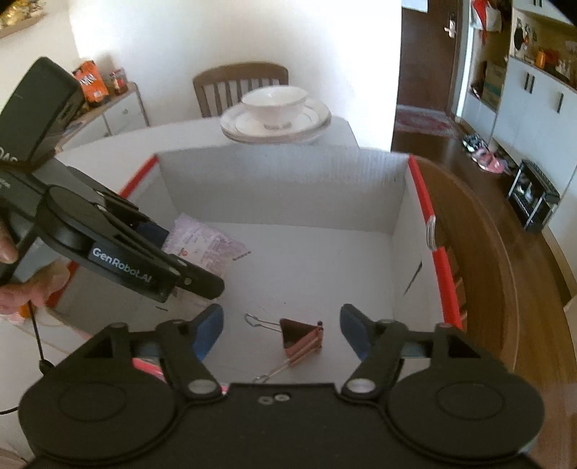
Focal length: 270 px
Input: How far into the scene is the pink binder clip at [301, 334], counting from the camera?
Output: 18 centimetres from the camera.
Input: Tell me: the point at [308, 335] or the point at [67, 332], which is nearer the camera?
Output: The point at [308, 335] is the nearer one.
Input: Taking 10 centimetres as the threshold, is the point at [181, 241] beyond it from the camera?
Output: yes
